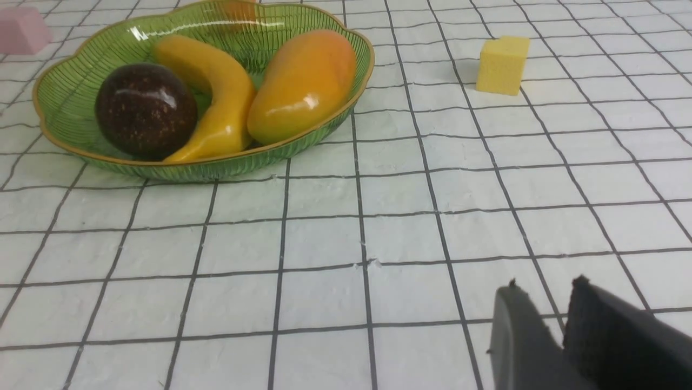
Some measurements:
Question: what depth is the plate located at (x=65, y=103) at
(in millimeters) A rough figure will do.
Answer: 366 mm.

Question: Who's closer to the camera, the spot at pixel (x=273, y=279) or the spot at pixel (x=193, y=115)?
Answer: The spot at pixel (x=273, y=279).

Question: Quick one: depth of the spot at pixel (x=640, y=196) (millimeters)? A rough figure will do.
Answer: 311 mm.

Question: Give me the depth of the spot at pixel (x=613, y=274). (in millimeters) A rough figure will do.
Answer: 268 mm.

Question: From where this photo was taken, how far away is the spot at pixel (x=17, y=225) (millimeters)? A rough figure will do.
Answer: 310 mm.

